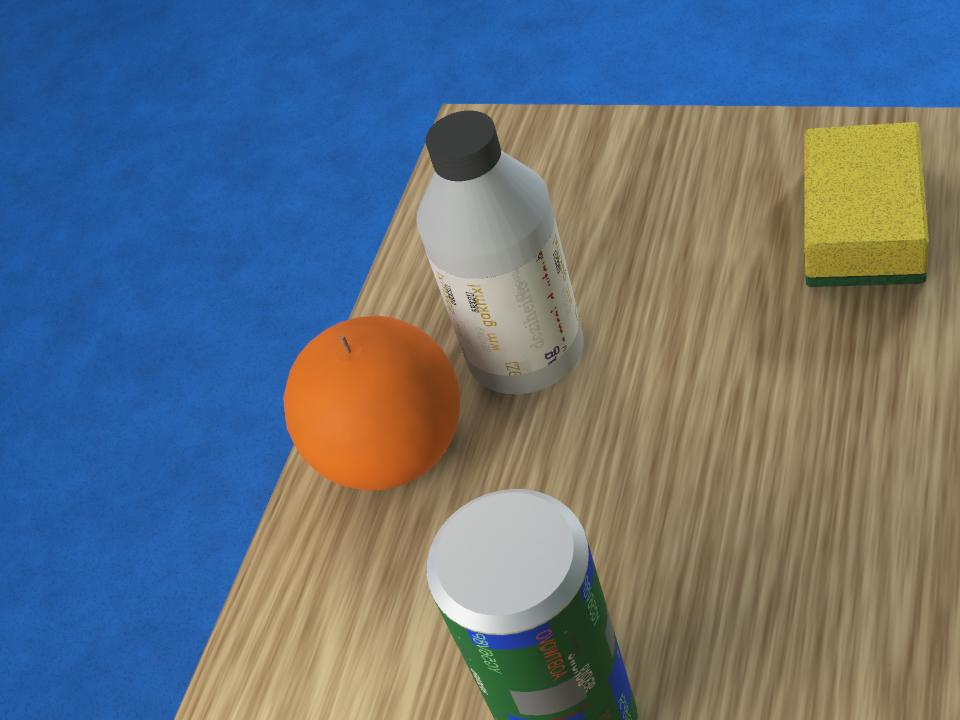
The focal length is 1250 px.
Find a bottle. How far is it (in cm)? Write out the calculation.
Position in the image: (497, 259)
Edges: (434, 273), (557, 230)
Size in pixels = sqrt((557 - 434)**2 + (273 - 230)**2) = 130 px
True size ~ 5.8 cm
Depth = focal length * true size / size in pixels = 1250 * 5.8 / 130 = 55.8 cm
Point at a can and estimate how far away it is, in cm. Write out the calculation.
Position in the image: (529, 609)
Edges: (454, 638), (602, 594)
Size in pixels = sqrt((602 - 454)**2 + (638 - 594)**2) = 154 px
True size ~ 5.0 cm
Depth = focal length * true size / size in pixels = 1250 * 5.0 / 154 = 40.6 cm
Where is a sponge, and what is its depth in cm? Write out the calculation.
Position in the image: (864, 206)
Edges: (804, 206), (925, 202)
Size in pixels = sqrt((925 - 804)**2 + (206 - 202)**2) = 121 px
True size ~ 5.6 cm
Depth = focal length * true size / size in pixels = 1250 * 5.6 / 121 = 57.9 cm
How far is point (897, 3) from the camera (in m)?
1.74
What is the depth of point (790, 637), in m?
0.50
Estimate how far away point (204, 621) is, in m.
1.34
